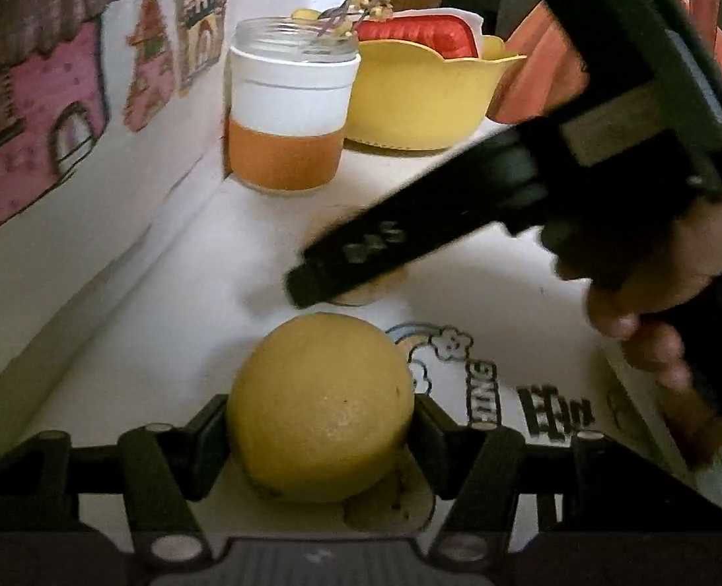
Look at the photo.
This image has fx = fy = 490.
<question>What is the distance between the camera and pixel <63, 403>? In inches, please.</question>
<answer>Depth: 6.2 inches.</answer>
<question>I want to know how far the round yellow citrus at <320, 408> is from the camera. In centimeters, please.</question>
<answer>Depth: 11.9 centimeters.</answer>
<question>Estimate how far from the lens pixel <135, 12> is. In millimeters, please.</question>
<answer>It's roughly 145 millimeters from the lens.</answer>
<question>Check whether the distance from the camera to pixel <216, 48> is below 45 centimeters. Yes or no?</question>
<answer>yes</answer>
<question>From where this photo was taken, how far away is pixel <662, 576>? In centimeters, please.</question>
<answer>I'd estimate 4.8 centimeters.</answer>
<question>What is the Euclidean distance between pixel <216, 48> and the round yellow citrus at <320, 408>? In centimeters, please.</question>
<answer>22.5 centimeters</answer>
